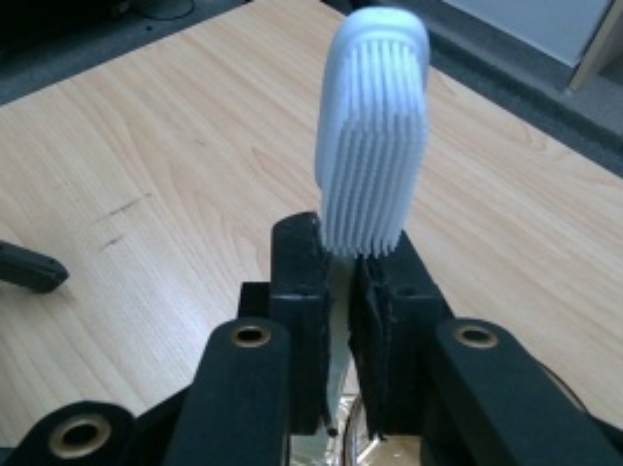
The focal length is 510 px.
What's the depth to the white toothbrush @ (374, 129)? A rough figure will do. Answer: 72 millimetres
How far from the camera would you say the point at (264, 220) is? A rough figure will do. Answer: 326 millimetres
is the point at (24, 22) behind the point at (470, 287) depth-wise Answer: yes
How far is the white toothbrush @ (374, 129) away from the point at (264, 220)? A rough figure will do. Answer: 257 millimetres
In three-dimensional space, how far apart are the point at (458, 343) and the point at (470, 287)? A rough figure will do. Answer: 250 millimetres
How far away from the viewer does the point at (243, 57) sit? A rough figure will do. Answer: 431 millimetres
